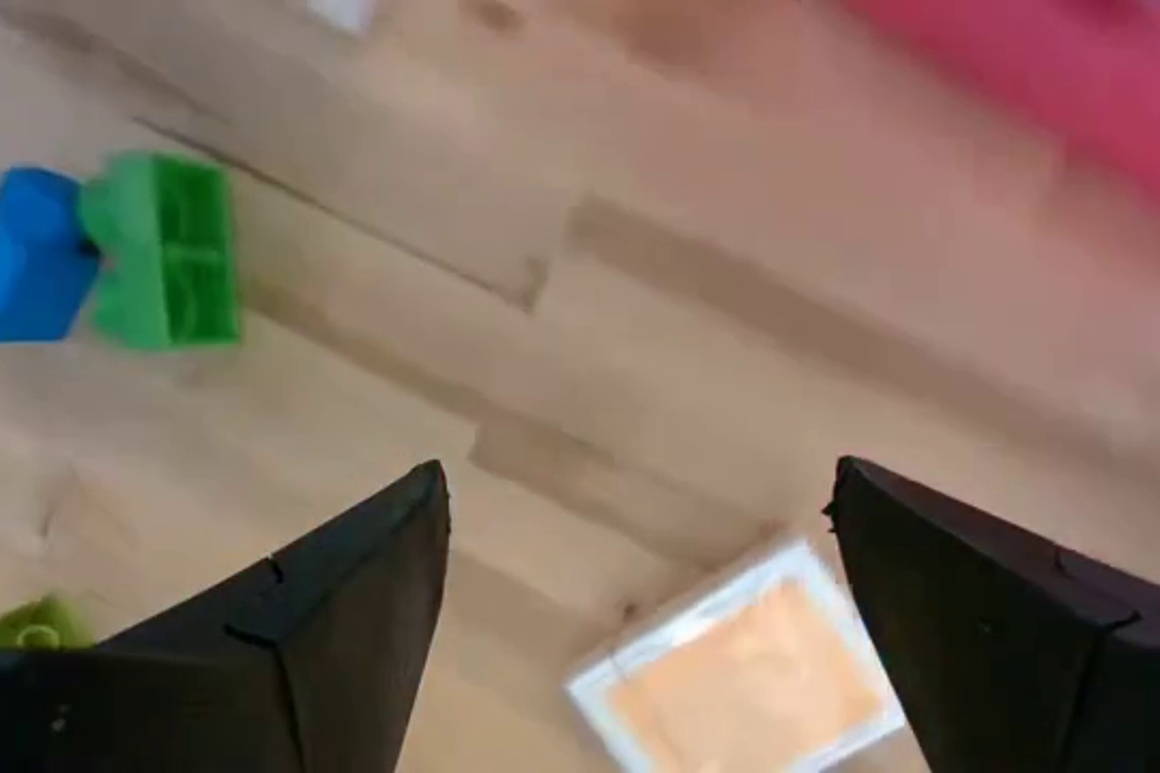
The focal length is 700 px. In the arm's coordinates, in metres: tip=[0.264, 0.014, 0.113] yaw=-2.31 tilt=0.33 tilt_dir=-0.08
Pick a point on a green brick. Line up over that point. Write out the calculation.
Green brick: pixel (157, 202)
Where the gripper would land: (704, 401)
Error right in the image ≈ -0.170 m
Error up in the image ≈ 0.063 m
Image right, in the arm's axes = (cos(yaw), sin(yaw)) = (cos(-2.31), sin(-2.31)) = (-0.674, -0.739)
Image up, in the arm's axes = (-sin(yaw), cos(yaw)) = (0.739, -0.674)
Move = error right * image right + error up * image up = -0.170 * (-0.674, -0.739) + 0.063 * (0.739, -0.674) = (0.161, 0.083) m
Goal = tip + move = (0.264, 0.014) + (0.161, 0.083) = (0.425, 0.097) m
Length of the move = sqrt(0.161^2 + 0.083^2) = 0.181 m
Lined up before the move (within 0.02 m)? 0.181 >= 0.02, so no
